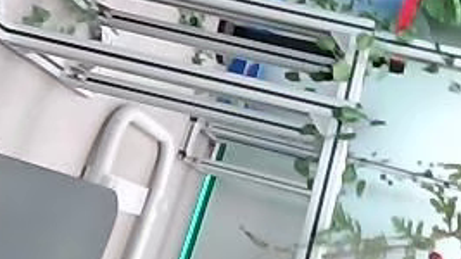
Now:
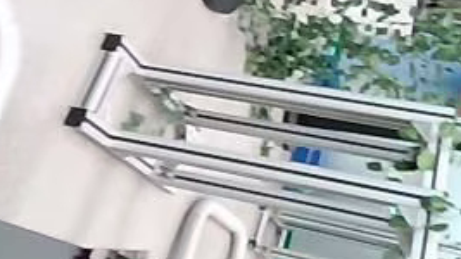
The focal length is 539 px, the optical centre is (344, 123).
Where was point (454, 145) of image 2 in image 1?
[372, 59]
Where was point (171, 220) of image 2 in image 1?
[88, 125]
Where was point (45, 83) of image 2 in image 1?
out of view
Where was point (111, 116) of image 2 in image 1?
[6, 7]
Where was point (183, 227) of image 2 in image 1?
[103, 132]
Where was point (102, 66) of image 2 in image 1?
out of view
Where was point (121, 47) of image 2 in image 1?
out of view
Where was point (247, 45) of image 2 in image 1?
out of view
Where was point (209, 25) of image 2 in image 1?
out of view
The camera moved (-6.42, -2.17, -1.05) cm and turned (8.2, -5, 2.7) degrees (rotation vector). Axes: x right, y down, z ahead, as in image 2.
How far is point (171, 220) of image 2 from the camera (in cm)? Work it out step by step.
Match in image 1: (88, 125)
Lens distortion: small
Corrected for the turn = (88, 125) rotated by (-8.2, 5, -2.7) degrees = (143, 212)
Disparity in x = 143 - 171 = -28 px
Pixels from centre = 143 - 344 = -201 px
Depth = (focal length * move right - pixels from centre * move ahead) / disparity = (539 * (-6.42) - (-201) * (-1.05)) / (-28) = (-3460.38 - 211.05) / (-28) = -3671.43 / (-28) = 131.1 cm
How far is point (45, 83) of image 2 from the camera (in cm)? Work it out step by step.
Match in image 1: out of view, so can't triangulate
Depth ~ 82.4 cm
